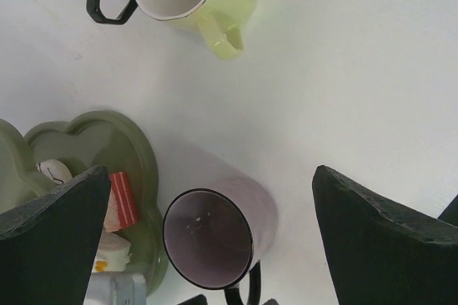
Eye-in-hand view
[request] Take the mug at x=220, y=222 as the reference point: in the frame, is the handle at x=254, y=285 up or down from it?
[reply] Down
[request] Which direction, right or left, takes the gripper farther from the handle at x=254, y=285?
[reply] Left
